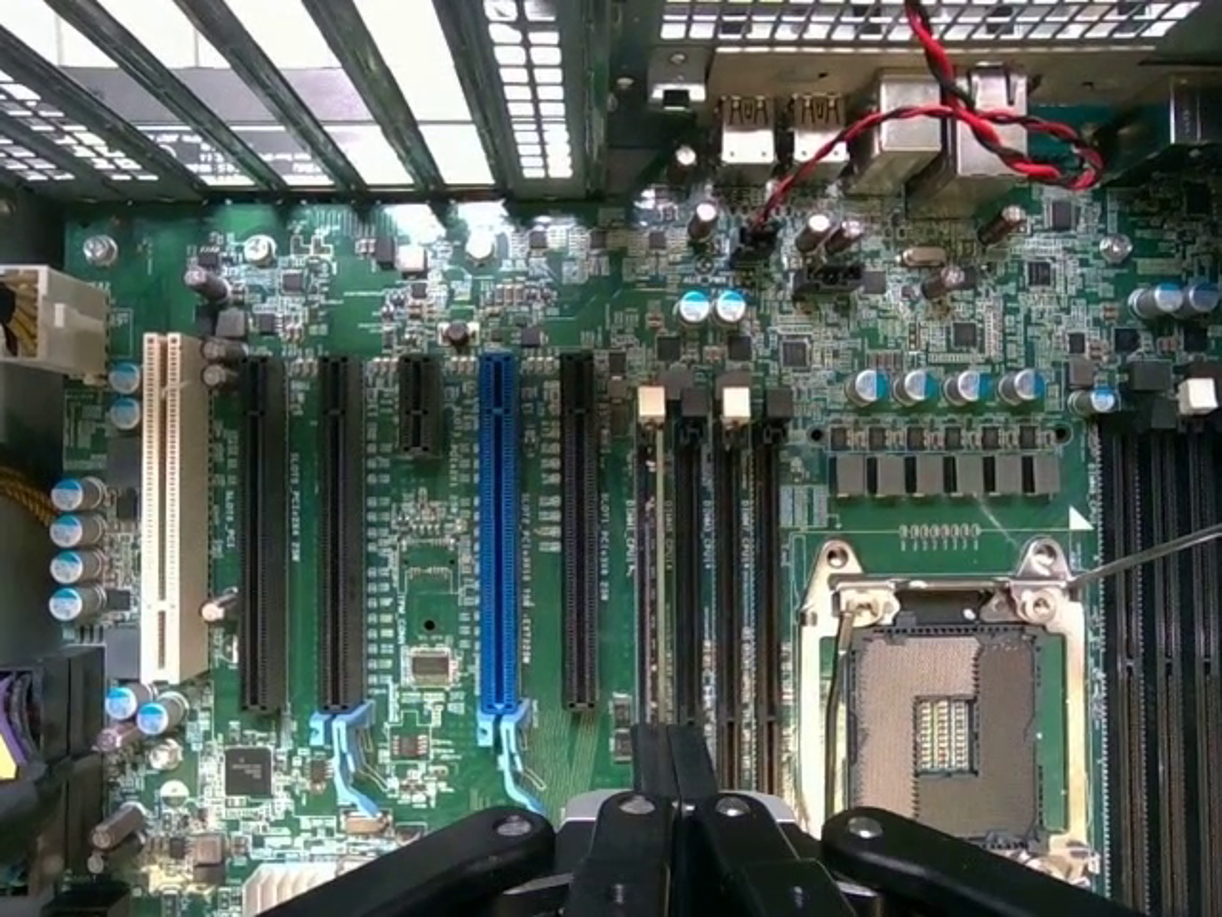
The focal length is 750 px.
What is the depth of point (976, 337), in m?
0.20
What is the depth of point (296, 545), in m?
0.20
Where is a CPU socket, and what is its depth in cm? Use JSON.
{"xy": [949, 717], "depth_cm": 19.6}
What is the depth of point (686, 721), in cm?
19.5
